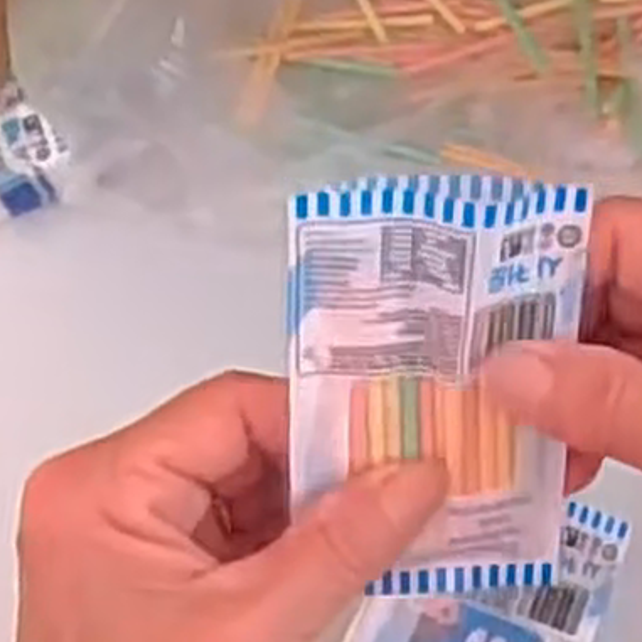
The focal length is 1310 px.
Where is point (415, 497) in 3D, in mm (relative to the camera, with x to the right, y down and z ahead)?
(21, 39, 288)

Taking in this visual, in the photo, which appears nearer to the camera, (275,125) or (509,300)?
(509,300)

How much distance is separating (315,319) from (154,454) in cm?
4.5

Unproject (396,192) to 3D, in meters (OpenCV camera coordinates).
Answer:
(0.015, -0.026, 0.263)

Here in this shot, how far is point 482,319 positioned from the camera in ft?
0.895

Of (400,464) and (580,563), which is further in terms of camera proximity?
(580,563)

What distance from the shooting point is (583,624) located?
0.399 m

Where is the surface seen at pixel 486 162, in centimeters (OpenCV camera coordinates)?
(6.1, -5.8, 47.9)

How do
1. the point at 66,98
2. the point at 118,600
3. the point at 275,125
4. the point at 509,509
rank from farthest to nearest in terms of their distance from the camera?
the point at 275,125, the point at 66,98, the point at 509,509, the point at 118,600

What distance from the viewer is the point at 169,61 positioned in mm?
431

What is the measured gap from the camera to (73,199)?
0.473 m

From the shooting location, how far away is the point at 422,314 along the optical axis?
0.272 metres

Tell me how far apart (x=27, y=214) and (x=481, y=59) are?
6.85 inches

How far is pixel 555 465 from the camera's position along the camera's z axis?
0.296 m

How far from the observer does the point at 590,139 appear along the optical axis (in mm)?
464

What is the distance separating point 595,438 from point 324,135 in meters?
0.232

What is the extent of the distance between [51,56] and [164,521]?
0.543 feet

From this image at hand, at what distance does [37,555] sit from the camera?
0.278 meters

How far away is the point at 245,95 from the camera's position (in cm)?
47.9

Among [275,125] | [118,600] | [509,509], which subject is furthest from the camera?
[275,125]

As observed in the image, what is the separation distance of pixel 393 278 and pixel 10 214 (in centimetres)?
23.6

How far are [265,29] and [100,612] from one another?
0.284 meters

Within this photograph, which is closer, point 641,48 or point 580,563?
point 580,563
